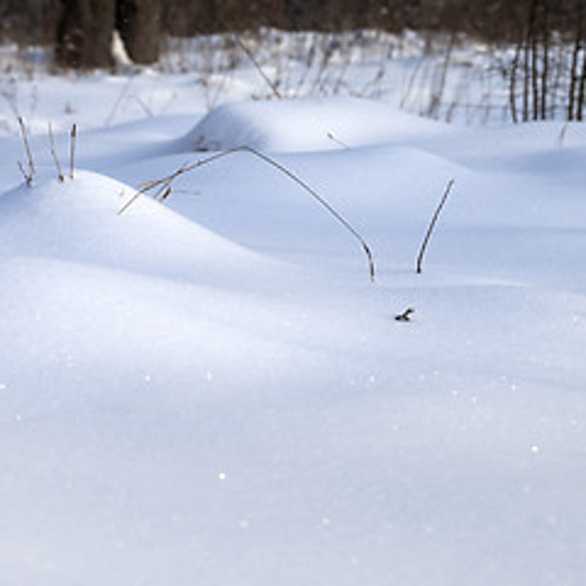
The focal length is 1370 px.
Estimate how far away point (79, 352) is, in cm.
212.5
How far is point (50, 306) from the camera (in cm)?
219.3
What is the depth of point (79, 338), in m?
2.15
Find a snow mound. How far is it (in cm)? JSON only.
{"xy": [81, 230], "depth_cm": 255.3}
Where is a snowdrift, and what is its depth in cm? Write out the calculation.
Pixel: (306, 125)
Edge pixels: (179, 142), (448, 128)
Size in pixels = √((448 − 179)² + (142 − 128)²) = 269 px
Real size ≈ 80.4 cm
Depth = focal length × real size ÷ size in pixels = 1370 × 80.4 ÷ 269 = 409.5 cm
